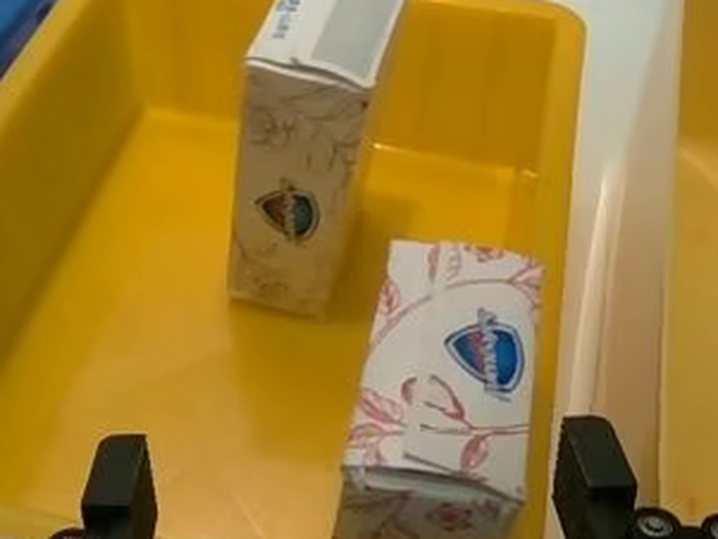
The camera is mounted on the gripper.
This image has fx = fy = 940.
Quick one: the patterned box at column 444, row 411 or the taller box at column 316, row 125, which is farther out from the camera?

The taller box.

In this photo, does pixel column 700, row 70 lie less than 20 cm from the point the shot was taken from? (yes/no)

No.

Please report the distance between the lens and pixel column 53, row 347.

30 cm.

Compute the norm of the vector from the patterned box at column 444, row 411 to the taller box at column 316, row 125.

11 cm.

